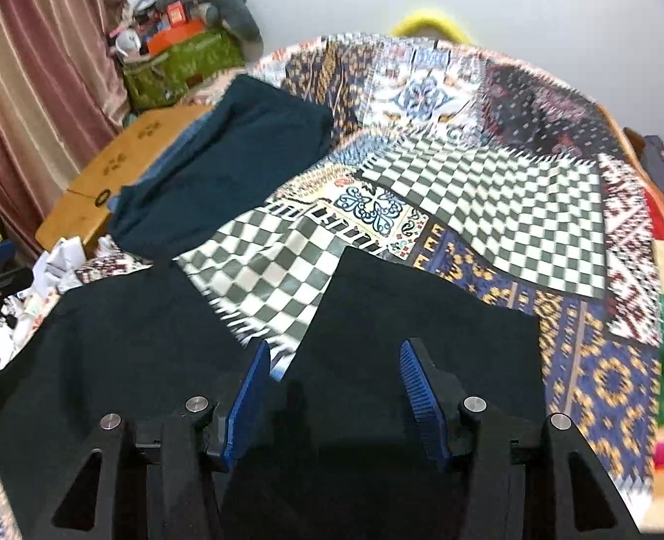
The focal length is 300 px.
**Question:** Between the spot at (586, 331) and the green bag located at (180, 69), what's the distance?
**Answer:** 161.7 cm

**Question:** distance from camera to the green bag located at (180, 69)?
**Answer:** 106.7 cm

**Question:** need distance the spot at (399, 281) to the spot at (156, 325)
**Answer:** 17.7 cm

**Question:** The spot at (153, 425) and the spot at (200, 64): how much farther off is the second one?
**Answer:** 105.9 cm

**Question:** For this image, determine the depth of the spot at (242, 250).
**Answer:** 25.6 cm

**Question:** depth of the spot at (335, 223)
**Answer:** 24.3 cm

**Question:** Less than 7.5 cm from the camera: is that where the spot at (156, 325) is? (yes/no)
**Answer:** no

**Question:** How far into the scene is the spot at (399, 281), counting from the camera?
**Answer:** 22.1 cm

